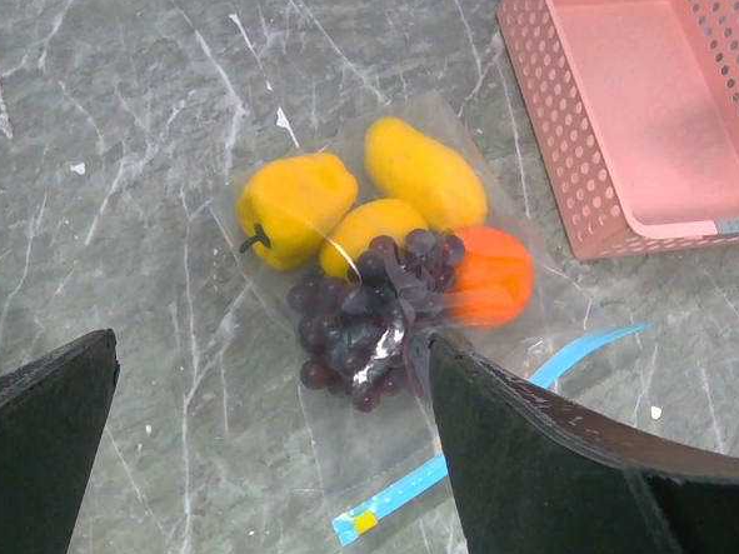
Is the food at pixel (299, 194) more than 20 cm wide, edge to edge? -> No.
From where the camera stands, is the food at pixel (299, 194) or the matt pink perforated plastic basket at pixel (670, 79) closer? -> The food.
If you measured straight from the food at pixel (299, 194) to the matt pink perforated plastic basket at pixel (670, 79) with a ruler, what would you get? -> 41.4 cm.
